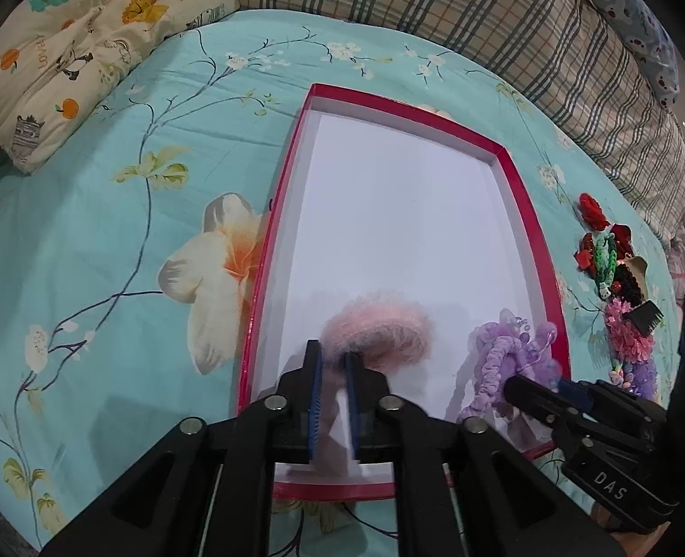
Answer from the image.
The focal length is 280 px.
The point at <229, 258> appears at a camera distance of 14.6 cm.
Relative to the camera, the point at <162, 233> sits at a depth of 14.8 cm.
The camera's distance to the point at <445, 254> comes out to 19.0 cm.
